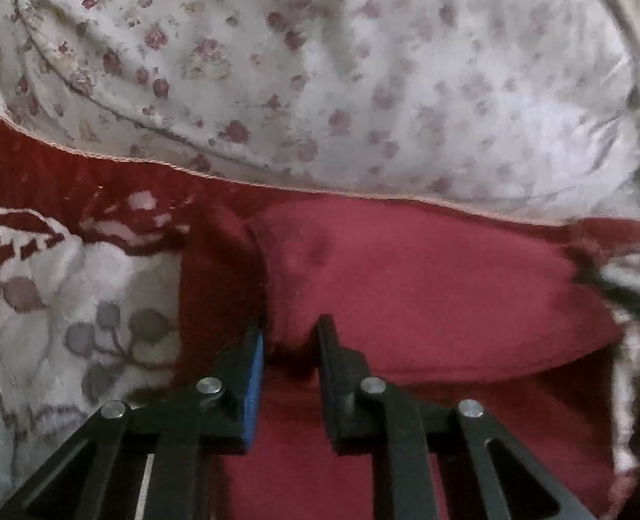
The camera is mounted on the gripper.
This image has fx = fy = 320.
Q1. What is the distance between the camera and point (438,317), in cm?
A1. Roughly 14.8 cm

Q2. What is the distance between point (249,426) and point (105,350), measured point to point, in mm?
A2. Roughly 147 mm

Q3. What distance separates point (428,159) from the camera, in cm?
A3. Roughly 36.4 cm

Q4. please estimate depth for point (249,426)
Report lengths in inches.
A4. Roughly 2.7 in

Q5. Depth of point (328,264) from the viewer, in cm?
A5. Roughly 13.9 cm

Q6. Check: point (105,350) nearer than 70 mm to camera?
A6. Nope

